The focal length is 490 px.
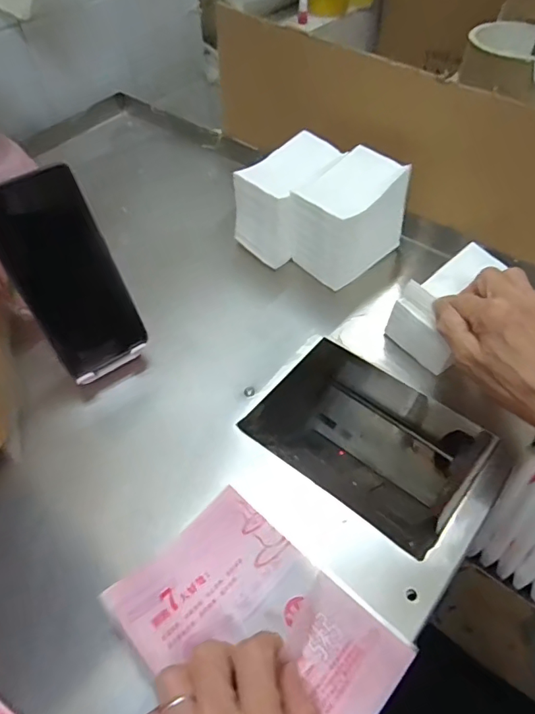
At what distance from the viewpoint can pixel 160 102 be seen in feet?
2.651

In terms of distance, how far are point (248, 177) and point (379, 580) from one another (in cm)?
37.1

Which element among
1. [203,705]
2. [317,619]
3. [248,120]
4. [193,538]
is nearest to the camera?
[203,705]

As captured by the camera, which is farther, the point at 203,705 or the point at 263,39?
the point at 263,39

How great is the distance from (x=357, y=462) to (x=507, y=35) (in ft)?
1.628

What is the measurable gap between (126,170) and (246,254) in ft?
0.769

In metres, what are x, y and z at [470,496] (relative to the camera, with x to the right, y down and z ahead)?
(0.151, 0.104, 0.366)

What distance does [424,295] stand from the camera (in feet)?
1.355

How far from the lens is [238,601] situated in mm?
324

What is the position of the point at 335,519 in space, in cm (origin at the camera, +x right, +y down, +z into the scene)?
(5.0, 11.8, 35.9)

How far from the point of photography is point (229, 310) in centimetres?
51.2

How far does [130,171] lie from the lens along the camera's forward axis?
2.115ft

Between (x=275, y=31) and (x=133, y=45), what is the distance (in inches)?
13.80

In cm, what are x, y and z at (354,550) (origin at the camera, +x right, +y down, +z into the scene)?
(6.1, 13.5, 34.3)

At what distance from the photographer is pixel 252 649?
0.897 ft

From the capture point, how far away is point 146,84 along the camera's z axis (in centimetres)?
78.5

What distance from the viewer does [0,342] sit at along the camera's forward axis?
1.418 feet

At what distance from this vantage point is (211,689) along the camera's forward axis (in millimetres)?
260

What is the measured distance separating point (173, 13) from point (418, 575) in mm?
842

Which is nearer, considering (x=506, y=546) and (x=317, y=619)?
(x=317, y=619)

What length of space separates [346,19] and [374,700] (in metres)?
1.230

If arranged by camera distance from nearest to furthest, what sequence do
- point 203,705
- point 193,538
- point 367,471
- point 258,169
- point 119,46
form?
point 203,705
point 193,538
point 258,169
point 367,471
point 119,46

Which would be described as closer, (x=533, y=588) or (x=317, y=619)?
(x=317, y=619)
